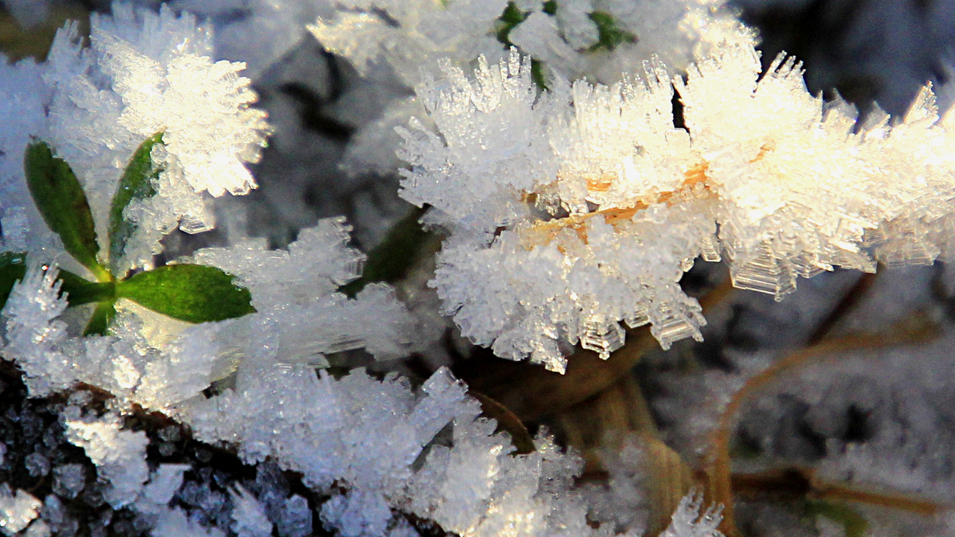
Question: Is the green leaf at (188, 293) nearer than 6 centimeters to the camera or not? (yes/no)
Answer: no

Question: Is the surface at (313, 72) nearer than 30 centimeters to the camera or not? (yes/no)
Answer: yes

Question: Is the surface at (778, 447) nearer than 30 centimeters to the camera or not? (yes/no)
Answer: yes

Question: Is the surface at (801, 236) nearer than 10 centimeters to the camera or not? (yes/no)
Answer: yes

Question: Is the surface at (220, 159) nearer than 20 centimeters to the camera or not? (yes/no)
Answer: yes

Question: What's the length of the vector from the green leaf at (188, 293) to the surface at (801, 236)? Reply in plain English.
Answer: Around 4.5 centimeters, point to point.

